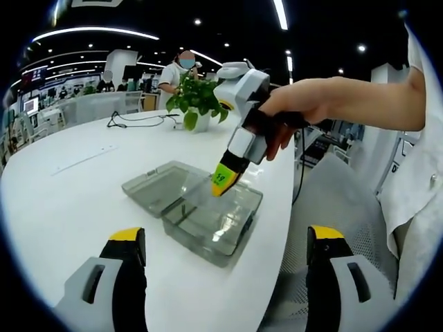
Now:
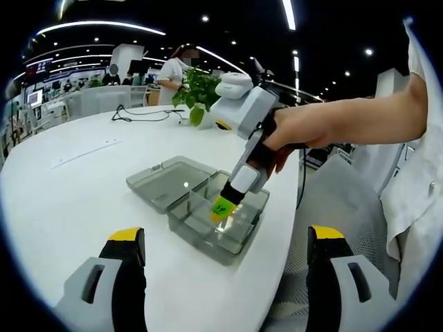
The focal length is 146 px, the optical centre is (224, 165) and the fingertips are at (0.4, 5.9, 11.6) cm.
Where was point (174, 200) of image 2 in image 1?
[168, 205]
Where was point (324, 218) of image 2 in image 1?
[322, 219]
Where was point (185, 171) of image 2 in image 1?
[179, 176]
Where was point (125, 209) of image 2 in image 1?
[121, 214]
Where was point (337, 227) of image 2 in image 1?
[336, 227]
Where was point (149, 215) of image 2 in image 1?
[145, 219]
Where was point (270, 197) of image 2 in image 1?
[264, 198]
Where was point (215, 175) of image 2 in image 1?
[209, 178]
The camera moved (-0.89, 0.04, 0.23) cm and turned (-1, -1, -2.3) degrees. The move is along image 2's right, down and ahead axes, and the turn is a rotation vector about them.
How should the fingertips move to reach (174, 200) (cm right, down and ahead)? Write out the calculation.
Same point in image 1: (168, 205)
Lens distortion: small
With the camera's turn undone = (168, 205) rotated by (1, 1, 2.3) degrees = (170, 200)
Shift in x = 170 - 174 = -4 px, too small to triangulate
Depth ≈ 22.2 cm
Right of the camera ≈ -8.2 cm
Down from the camera ≈ 5.8 cm
From the fingertips = (right, down, depth) - fingertips = (-8.2, 5.8, 22.2) - (0.4, 5.9, 11.6) = (-8.6, -0.1, 10.6) cm
Between the fingers? no
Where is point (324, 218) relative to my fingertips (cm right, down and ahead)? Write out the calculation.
Same point in image 1: (322, 219)
Lens distortion: too large to triangulate
Depth ≈ 23.2 cm
Right of the camera ≈ 20.5 cm
Down from the camera ≈ 11.0 cm
From the fingertips = (right, down, depth) - fingertips = (20.5, 11.0, 23.2) - (0.4, 5.9, 11.6) = (20.1, 5.1, 11.6) cm
Between the fingers? no
